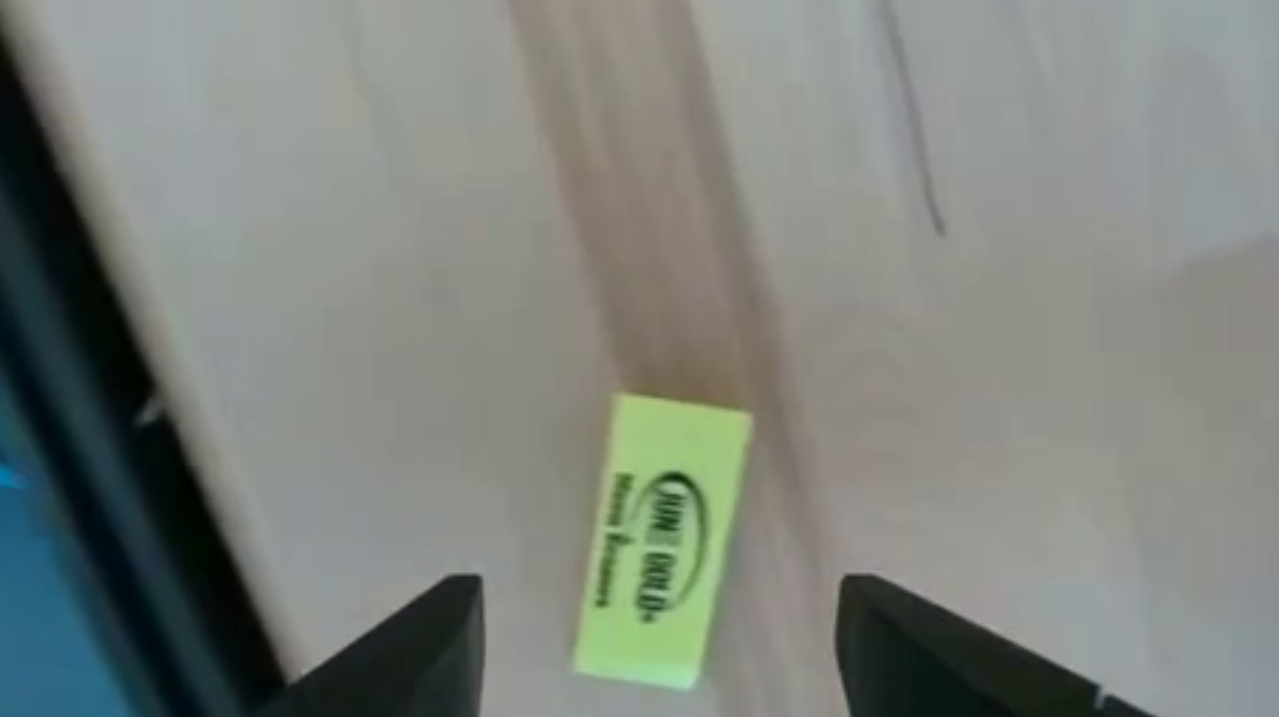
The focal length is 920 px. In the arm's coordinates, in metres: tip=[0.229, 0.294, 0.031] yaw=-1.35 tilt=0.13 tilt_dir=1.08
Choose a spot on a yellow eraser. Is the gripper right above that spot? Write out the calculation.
Yellow eraser: at (659, 543)
Spot straight below the gripper: (688, 487)
Error right in the picture ≈ -0.004 m
Error up in the picture ≈ -0.009 m
Picture right, in the arm's axes = (cos(yaw), sin(yaw)) = (cos(-1.35), sin(-1.35)) = (0.219, -0.976)
Picture up, in the arm's axes = (-sin(yaw), cos(yaw)) = (0.976, 0.219)
Move = error right × picture right + error up × picture up = -0.004 × (0.219, -0.976) + (-0.009) × (0.976, 0.219) = (-0.010, 0.002) m
Target = tip + move = (0.229, 0.294) + (-0.010, 0.002) = (0.219, 0.296) m
Distance to move = √((-0.010)² + 0.002²) = 0.010 m
Lined up (within 0.02 m)? 0.010 < 0.02, so yes
